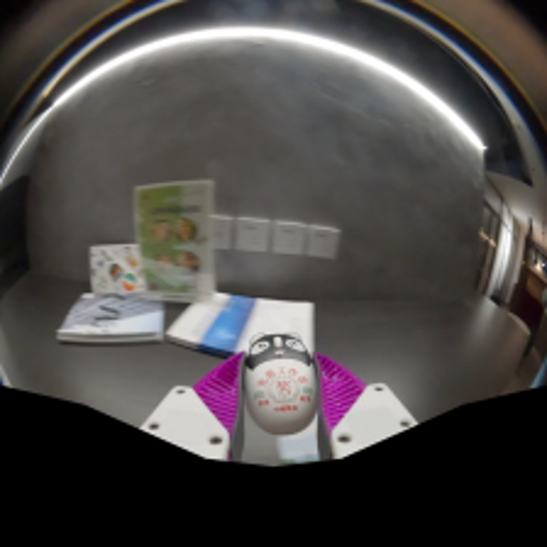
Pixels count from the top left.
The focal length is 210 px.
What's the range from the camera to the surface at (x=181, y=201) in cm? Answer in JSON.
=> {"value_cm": 46.0}
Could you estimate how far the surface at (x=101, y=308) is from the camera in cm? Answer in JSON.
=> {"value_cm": 42.8}
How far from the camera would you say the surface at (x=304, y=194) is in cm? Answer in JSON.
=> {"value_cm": 56.4}
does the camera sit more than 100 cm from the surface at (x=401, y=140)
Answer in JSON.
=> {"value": false}
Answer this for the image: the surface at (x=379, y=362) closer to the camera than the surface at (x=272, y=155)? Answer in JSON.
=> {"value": true}
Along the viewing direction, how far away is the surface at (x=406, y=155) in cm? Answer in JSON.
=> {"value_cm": 54.4}
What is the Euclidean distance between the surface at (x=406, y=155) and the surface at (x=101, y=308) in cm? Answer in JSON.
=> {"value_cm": 106.3}
